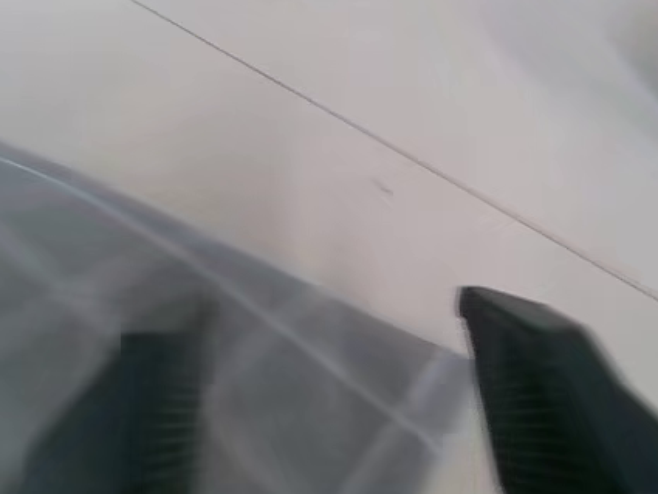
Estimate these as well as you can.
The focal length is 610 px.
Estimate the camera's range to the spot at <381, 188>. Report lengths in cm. 28.7 cm
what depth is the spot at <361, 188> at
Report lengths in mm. 285 mm
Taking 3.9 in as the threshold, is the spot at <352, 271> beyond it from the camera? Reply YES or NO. YES
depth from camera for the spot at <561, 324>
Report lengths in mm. 79 mm
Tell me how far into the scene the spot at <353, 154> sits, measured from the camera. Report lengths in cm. 30.5 cm
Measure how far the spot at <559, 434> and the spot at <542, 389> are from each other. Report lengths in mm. 6 mm
